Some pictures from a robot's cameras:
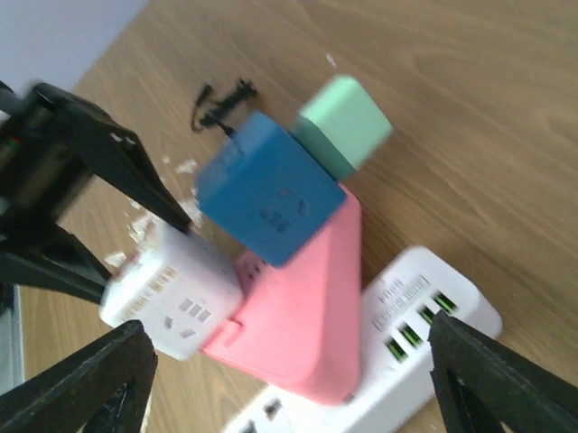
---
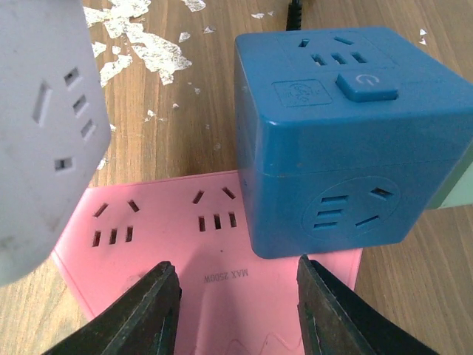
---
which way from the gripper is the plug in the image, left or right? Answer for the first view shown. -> left
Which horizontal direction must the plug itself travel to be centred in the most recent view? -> left
